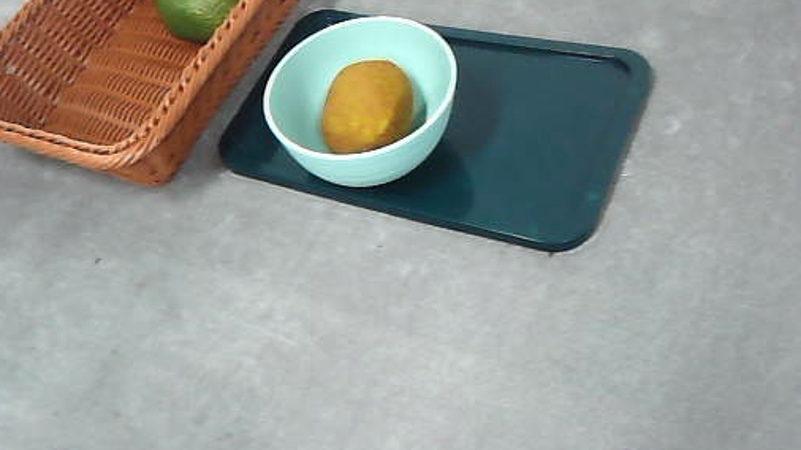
Measure the width of the small orange-brown fruit from the image.
About 2.3 in.
What depth does the camera see the wicker basket at?
About 23.0 in.
I'm wondering how far the mint-green ceramic bowl at (306, 119) is from the small orange-brown fruit at (368, 105).
About 2.1 in.
Could a parallel gripper set to 3 in close around the mint-green ceramic bowl?
No.
Find the depth of the small orange-brown fruit.
About 17.4 in.
What distance separates the wicker basket at (84, 72) from the dark rectangular tray at (542, 119)?
About 14.5 in.
